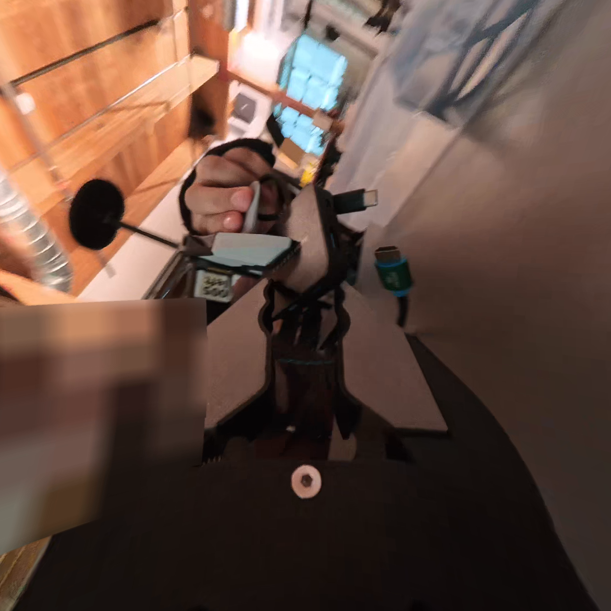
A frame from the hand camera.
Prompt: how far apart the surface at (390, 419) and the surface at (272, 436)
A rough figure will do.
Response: 43 cm.

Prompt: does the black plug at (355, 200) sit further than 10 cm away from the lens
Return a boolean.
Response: True

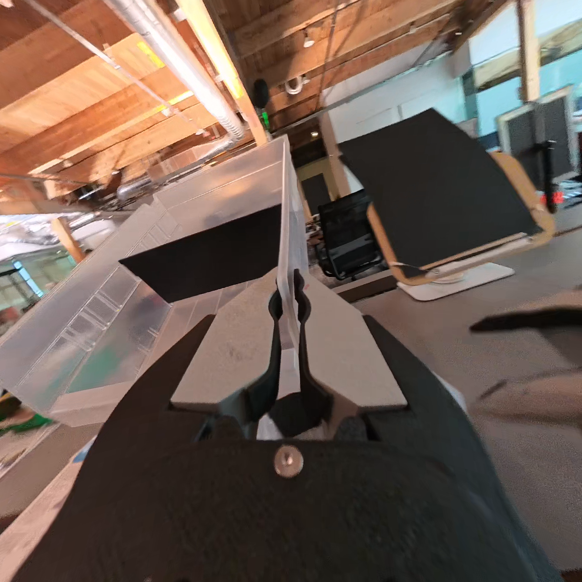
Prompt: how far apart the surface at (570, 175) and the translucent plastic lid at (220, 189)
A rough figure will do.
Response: 129 cm.

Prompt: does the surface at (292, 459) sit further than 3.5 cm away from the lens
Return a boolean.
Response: True

